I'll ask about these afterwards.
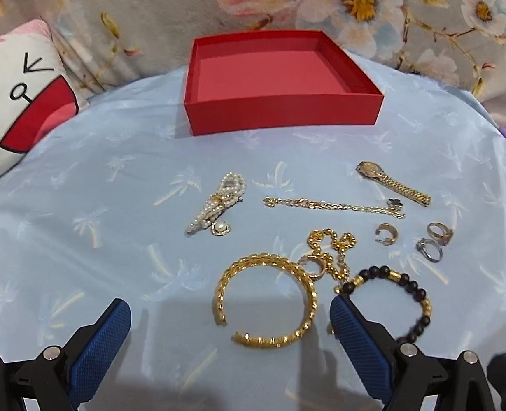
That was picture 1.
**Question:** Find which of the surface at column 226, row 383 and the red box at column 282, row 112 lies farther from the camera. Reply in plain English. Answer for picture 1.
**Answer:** The red box at column 282, row 112, by depth.

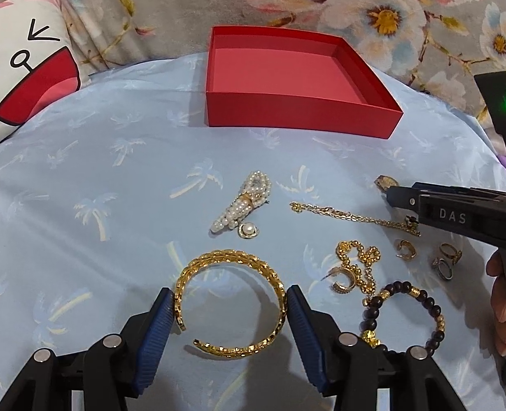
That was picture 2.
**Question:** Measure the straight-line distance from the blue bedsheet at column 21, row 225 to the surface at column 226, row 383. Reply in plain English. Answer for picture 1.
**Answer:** roughly 26.1 centimetres

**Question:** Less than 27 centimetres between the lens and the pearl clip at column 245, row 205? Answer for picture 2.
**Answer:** yes

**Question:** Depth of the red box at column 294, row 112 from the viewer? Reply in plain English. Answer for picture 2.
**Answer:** 26.6 centimetres, roughly.

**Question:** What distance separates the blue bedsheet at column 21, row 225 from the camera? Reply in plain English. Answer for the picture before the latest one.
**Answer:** 18.8 centimetres or so.

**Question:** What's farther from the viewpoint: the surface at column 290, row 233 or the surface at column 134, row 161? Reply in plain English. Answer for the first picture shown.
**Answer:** The surface at column 134, row 161, I'd say.

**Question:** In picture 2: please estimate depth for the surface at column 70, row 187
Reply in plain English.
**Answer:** I'd say 18.6 centimetres.

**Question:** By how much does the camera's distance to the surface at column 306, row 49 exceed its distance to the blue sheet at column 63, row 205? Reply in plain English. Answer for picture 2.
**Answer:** Just about 23.9 centimetres.

